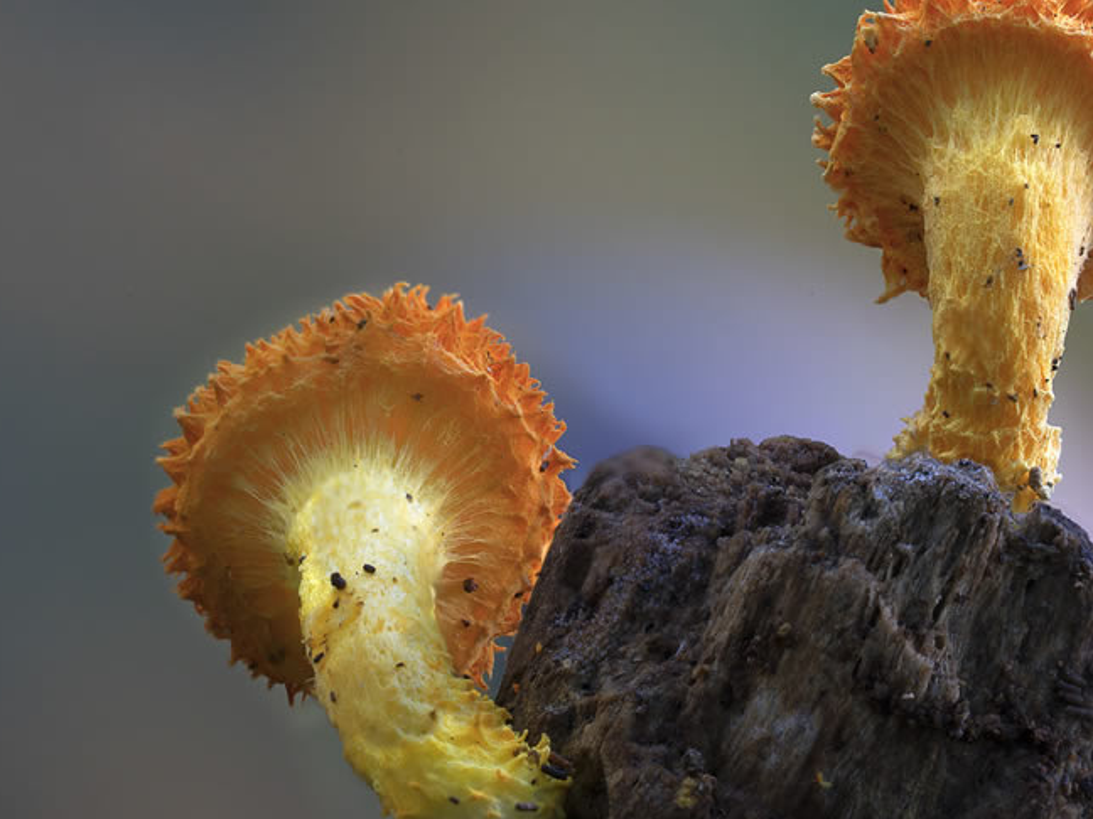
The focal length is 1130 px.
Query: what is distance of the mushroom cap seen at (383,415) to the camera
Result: That's 7.2 cm.
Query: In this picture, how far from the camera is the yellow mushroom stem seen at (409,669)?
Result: It's 6.4 cm away.
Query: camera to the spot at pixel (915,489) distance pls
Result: About 6.3 cm from the camera.
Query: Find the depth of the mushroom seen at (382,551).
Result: Around 6.8 cm.
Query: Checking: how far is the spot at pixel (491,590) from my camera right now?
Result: Approximately 7.8 cm.
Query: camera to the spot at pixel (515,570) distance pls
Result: I'd say 7.7 cm.
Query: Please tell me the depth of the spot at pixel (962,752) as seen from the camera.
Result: 5.8 cm.
